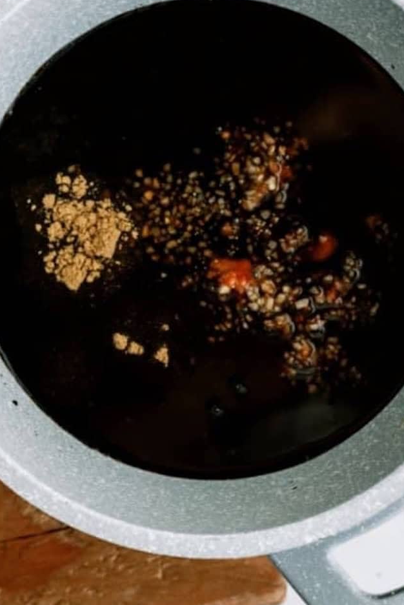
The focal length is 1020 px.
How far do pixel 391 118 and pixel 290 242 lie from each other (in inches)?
4.2

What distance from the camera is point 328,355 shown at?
0.68 meters

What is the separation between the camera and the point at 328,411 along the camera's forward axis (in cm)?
68

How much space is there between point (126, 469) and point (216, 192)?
0.62 ft

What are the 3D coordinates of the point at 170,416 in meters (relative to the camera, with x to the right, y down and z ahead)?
(-0.02, 0.08, 0.68)

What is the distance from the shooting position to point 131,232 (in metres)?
0.67

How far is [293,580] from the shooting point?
0.60m

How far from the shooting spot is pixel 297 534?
0.55 m

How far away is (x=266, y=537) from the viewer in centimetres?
55

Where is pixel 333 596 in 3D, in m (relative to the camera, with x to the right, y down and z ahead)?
(0.08, 0.17, 0.60)

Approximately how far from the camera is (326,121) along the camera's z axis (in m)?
0.68

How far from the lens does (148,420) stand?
0.68 meters

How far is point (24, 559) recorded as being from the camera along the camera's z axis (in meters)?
0.71

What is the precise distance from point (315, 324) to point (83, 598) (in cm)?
25

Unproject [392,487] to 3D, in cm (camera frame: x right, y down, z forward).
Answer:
(10, 10, 56)

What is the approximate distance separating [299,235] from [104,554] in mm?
257

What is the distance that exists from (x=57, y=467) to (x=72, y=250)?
0.46 feet

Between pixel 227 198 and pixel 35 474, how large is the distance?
213 mm
